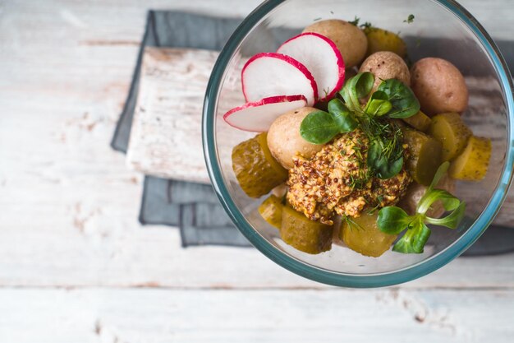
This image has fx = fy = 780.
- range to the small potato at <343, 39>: 0.388 metres
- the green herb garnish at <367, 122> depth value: 0.360 metres
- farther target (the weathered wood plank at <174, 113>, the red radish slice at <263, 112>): The weathered wood plank
